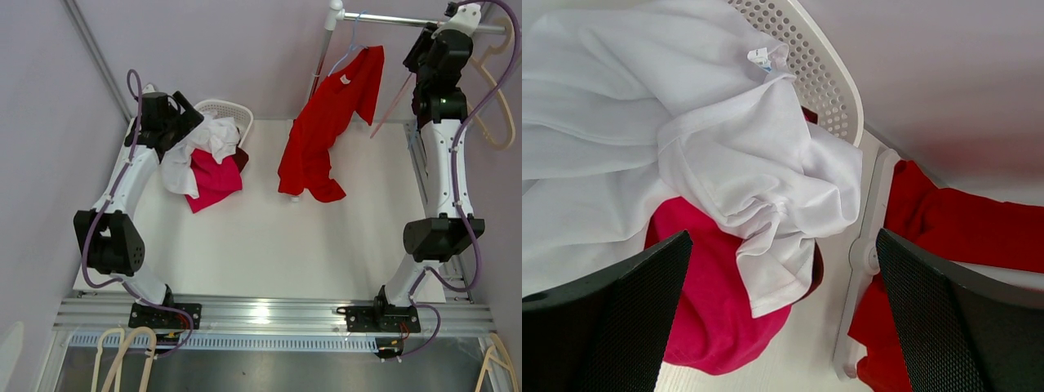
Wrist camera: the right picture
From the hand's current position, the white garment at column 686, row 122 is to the left.
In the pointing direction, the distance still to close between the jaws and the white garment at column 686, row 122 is 0.097 m.
